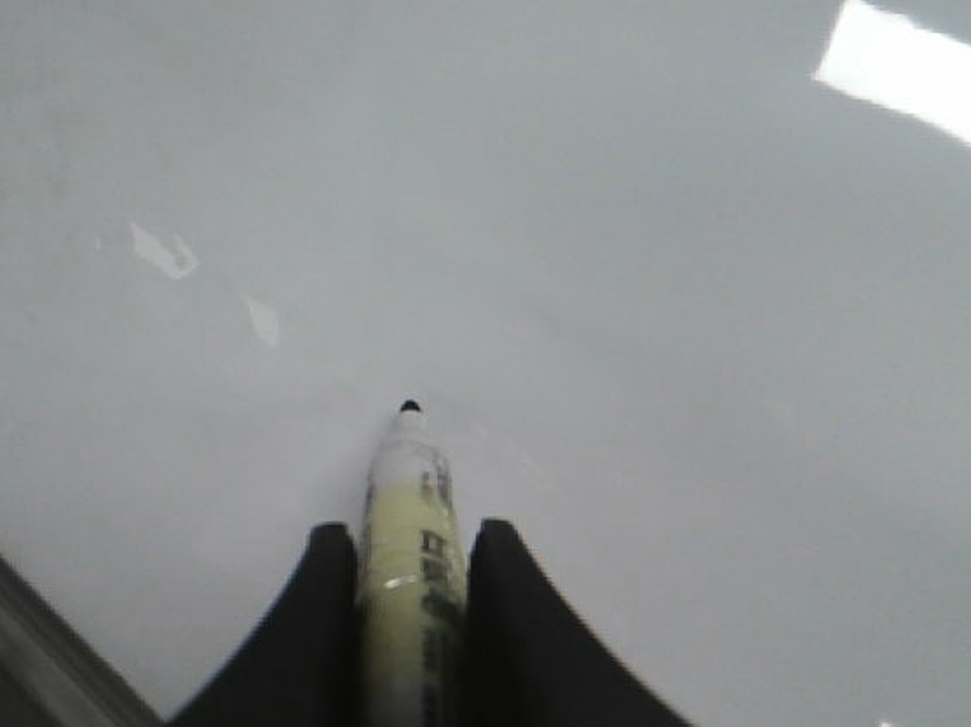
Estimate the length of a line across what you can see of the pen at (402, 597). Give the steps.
Physical size ≈ 1.2 cm
Edges: (358, 597), (464, 597)
Apparent size = 464 - 358 = 106 px
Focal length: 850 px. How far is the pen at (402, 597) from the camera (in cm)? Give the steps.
Depth = focal length * physical size / apparent size = 850 * 1.2 / 106 = 9.6 cm
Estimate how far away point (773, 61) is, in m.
0.186
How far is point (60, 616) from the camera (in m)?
0.228
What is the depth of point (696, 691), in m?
0.180
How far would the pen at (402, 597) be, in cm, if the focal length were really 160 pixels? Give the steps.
Depth = focal length * physical size / apparent size = 160 * 1.2 / 106 = 1.8 cm
